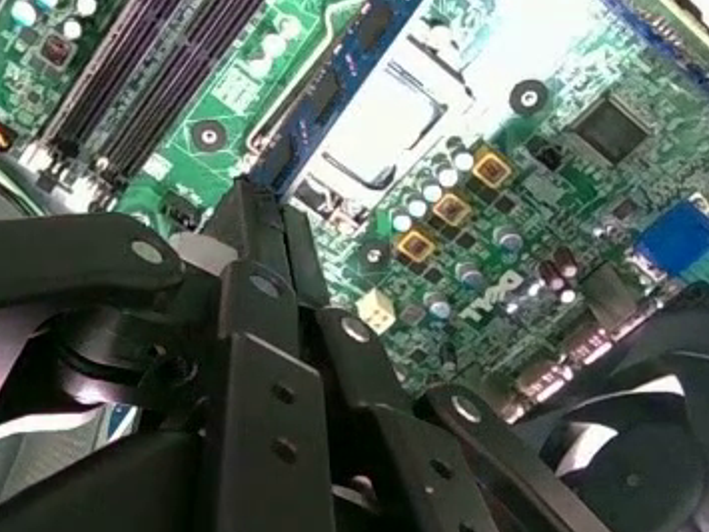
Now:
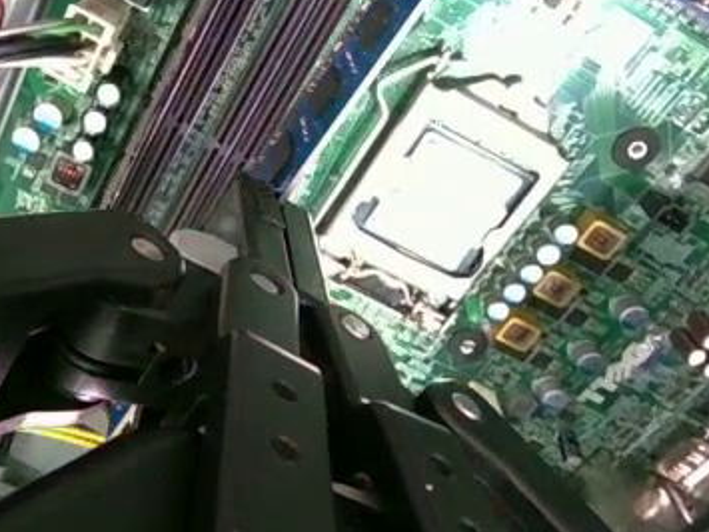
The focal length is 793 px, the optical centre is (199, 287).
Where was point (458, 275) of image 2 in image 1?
[373, 187]
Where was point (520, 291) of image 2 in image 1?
[421, 207]
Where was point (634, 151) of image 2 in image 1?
[526, 99]
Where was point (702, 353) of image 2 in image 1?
[561, 280]
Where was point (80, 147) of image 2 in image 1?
[70, 25]
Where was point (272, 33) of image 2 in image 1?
out of view
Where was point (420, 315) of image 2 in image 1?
[338, 220]
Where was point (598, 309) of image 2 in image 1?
[484, 235]
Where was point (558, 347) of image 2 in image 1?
[448, 265]
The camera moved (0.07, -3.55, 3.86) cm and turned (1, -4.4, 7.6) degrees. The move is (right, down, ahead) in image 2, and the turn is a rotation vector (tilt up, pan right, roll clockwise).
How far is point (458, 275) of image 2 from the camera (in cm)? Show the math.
Match in image 1: (373, 187)
Lens distortion: small
Without the rotation = (373, 187) rotated by (-1, 4.4, -7.6) degrees = (423, 173)
Shift in y = 173 − 275 = -102 px
Pixels from centre = 173 − 287 = -114 px
Depth = (focal length × move down − pixels from centre × move ahead) ÷ shift = (793 × (-3.55) − (-114) × 3.86) ÷ (-102) = (-2815.15 − (-440.04)) ÷ (-102) = -2375.11 ÷ (-102) = 23.3 cm
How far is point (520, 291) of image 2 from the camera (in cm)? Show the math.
Match in image 1: (421, 207)
Lens distortion: small
Without the rotation = (421, 207) rotated by (-1, 4.4, -7.6) degrees = (476, 186)
Shift in y = 186 − 291 = -105 px
Pixels from centre = 186 − 287 = -101 px
Depth = (focal length × move down − pixels from centre × move ahead) ÷ shift = (793 × (-3.55) − (-101) × 3.86) ÷ (-105) = (-2815.15 − (-389.86)) ÷ (-105) = -2425.29 ÷ (-105) = 23.1 cm
